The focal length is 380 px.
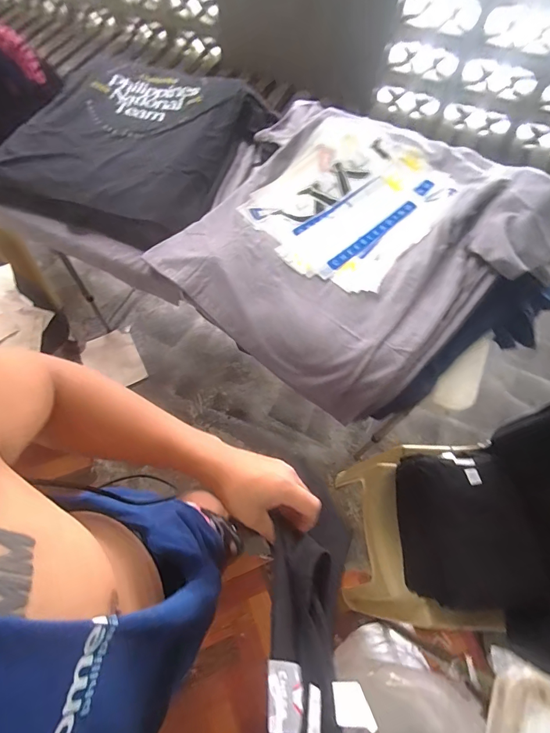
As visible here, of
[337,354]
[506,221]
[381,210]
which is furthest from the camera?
[381,210]

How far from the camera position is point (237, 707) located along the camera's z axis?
43.92 inches

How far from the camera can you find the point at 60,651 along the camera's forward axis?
0.184m

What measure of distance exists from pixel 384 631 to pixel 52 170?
5.217ft

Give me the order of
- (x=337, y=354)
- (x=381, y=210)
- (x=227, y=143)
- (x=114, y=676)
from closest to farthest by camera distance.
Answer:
(x=114, y=676) → (x=337, y=354) → (x=381, y=210) → (x=227, y=143)

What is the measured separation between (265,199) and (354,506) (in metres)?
1.081

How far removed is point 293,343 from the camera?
0.722 m

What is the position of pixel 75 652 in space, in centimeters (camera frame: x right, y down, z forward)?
(-10.3, 14.7, 19.3)

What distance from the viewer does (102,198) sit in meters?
0.858

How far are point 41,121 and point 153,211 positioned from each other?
1.648 ft

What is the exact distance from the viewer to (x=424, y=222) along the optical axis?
84.5 centimetres

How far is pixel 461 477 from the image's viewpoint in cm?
90.5

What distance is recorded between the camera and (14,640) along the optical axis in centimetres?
16.1

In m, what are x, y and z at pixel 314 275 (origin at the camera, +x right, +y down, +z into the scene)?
(0.080, -0.190, 0.788)

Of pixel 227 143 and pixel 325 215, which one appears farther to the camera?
pixel 227 143

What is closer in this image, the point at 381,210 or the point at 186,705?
the point at 381,210

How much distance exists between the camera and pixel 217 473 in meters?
0.409

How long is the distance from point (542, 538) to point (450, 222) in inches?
27.28

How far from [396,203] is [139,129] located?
28.78 inches

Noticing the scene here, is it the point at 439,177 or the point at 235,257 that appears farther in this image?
the point at 439,177

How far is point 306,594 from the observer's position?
35.2cm

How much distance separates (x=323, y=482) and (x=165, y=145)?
1223 millimetres

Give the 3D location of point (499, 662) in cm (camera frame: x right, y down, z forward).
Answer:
(32.5, 43.1, 59.2)
